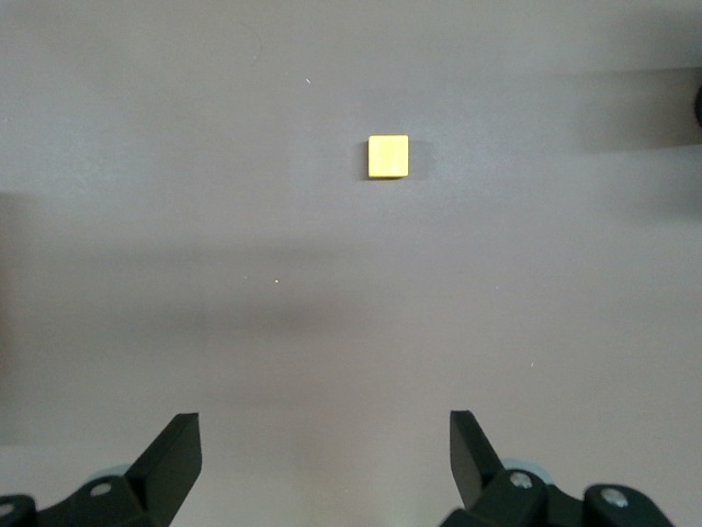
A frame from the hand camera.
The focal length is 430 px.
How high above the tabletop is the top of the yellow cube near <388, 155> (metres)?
Measured up from the tabletop, the highest point of the yellow cube near <388, 155> is at 0.038 meters.
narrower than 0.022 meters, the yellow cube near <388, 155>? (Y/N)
N
